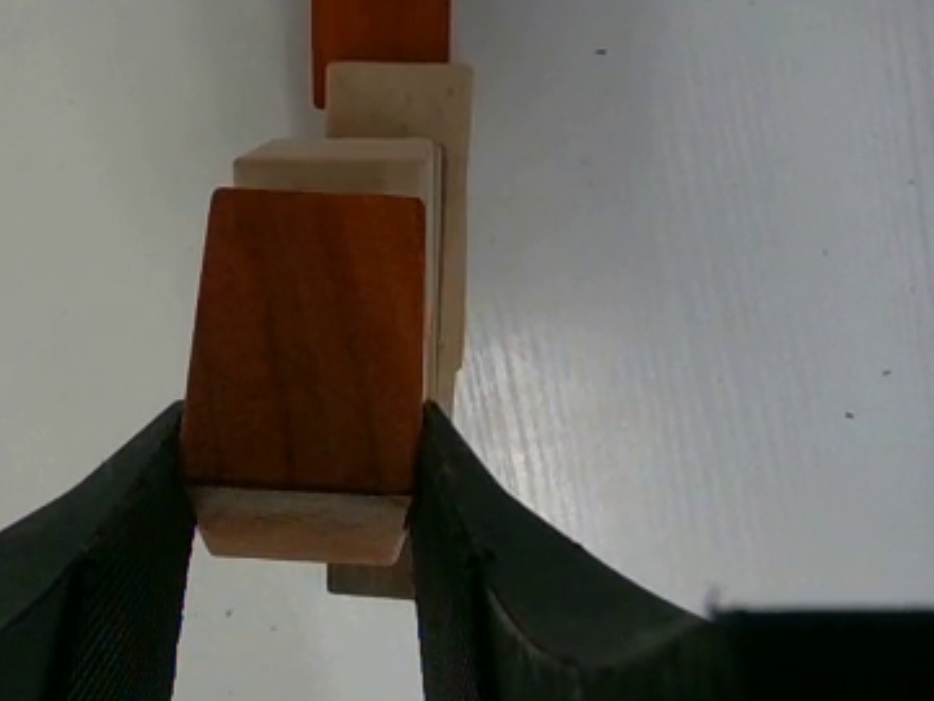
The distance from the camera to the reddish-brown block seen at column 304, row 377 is 130 mm.
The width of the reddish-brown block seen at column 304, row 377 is 30 mm.
